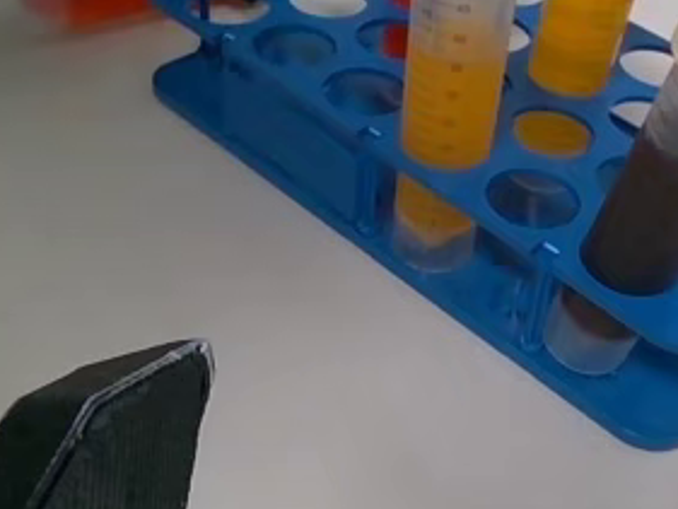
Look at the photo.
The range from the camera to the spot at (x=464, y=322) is 12 inches.
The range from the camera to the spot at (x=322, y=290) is 12 inches.
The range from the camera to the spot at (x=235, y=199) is 13 inches.
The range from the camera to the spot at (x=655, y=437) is 10 inches.
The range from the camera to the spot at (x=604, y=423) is 10 inches.
